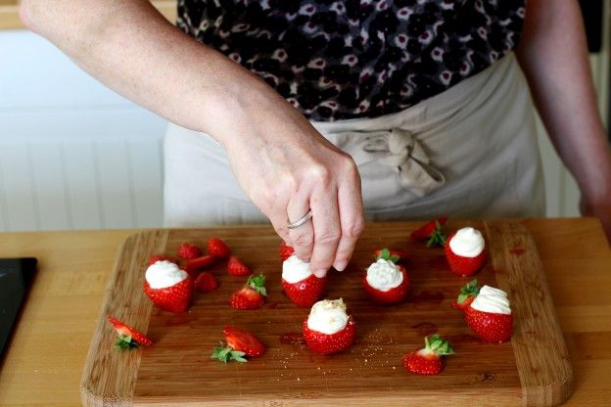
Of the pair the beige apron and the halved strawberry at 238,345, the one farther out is the beige apron.
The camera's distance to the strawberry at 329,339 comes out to 1.17 metres.
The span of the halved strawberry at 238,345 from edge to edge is 0.03 metres.
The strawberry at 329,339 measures 0.04 metres across.
